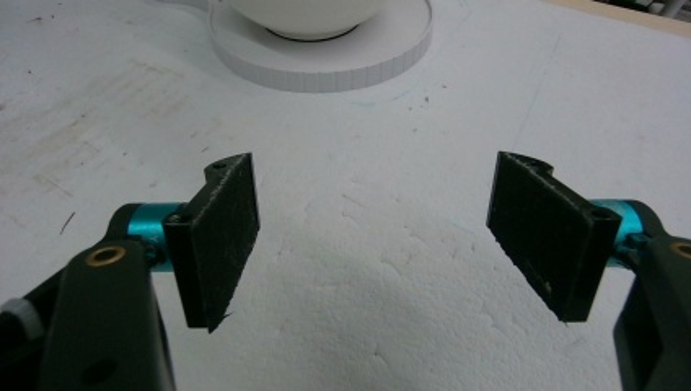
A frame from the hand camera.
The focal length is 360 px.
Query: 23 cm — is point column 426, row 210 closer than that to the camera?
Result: yes
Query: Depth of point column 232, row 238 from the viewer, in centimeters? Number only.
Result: 9.1
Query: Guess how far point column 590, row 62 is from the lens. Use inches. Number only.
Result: 9.8
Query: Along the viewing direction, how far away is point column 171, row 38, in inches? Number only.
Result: 10.5
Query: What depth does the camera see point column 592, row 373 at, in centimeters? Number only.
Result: 12.7
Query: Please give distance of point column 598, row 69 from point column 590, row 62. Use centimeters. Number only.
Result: 0.8
